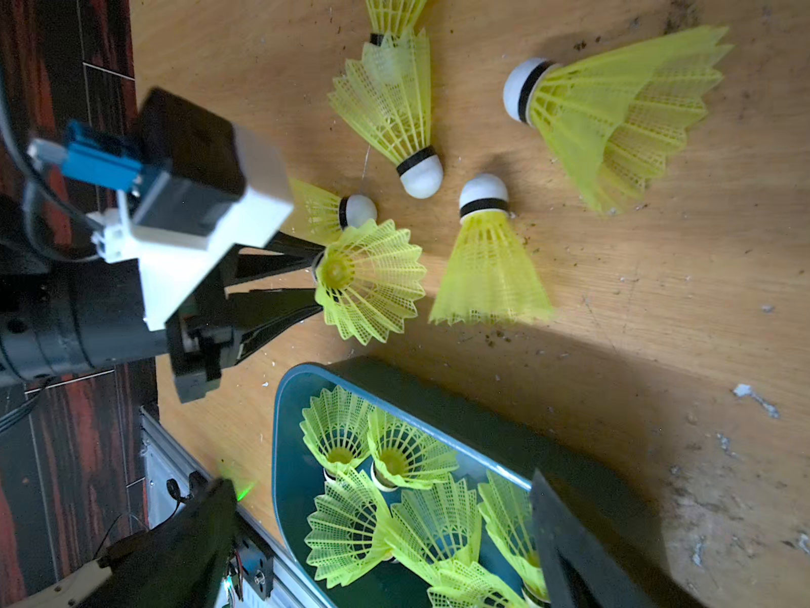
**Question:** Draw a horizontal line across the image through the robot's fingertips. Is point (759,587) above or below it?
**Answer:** below

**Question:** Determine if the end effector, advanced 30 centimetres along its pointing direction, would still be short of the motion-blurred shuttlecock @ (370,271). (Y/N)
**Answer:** N

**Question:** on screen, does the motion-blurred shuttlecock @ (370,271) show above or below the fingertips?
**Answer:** above

